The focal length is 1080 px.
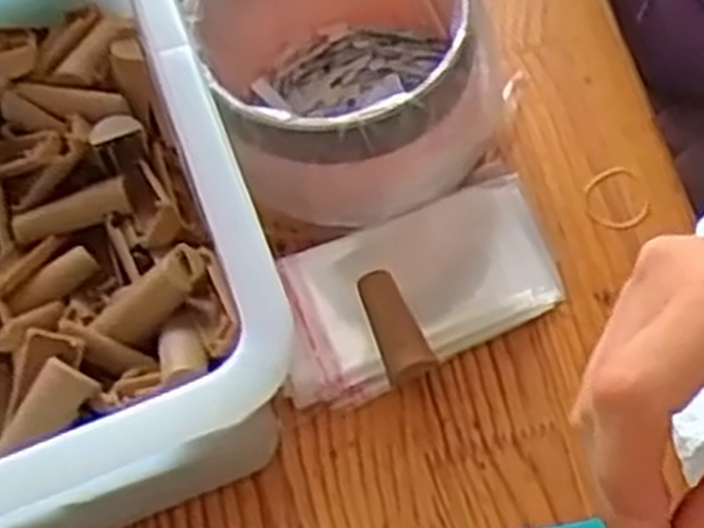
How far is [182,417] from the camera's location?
0.339 metres

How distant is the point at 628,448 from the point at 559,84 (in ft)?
1.025

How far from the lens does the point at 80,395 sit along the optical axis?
1.308ft

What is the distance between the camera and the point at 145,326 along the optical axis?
0.415 meters

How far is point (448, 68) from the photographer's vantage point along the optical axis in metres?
0.423

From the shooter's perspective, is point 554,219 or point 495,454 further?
point 554,219

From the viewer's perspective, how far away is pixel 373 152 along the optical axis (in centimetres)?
42.9

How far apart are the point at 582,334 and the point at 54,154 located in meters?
0.228

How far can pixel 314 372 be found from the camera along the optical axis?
0.453m

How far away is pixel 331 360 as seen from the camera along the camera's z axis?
0.454 metres

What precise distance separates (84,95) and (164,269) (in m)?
0.109

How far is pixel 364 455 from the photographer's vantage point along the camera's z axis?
1.427ft

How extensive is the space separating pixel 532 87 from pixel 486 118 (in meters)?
0.055

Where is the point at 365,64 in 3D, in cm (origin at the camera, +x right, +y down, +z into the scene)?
(0.7, -9.1, 49.8)

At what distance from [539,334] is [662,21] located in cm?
21.9

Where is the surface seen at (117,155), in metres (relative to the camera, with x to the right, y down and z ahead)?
(-0.096, -0.045, 0.474)

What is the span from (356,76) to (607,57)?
12.5 cm

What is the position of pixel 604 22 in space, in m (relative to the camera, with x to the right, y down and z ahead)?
(0.126, -0.121, 0.527)

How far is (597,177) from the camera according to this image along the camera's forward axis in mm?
484
